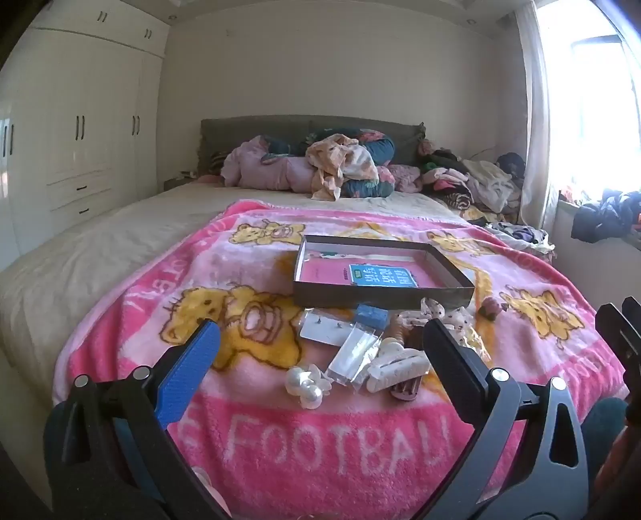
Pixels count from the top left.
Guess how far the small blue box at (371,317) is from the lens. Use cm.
It's 30.6 centimetres away.
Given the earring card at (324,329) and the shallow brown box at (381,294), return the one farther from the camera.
The shallow brown box is the more distant one.
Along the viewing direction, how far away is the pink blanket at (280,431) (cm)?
Looks like 18.3 centimetres.
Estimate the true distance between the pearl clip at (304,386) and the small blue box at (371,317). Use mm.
My estimate is 134 millimetres.
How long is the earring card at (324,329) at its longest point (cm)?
Maybe 6.2 centimetres.
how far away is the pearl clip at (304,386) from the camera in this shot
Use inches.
Approximately 8.2 inches.
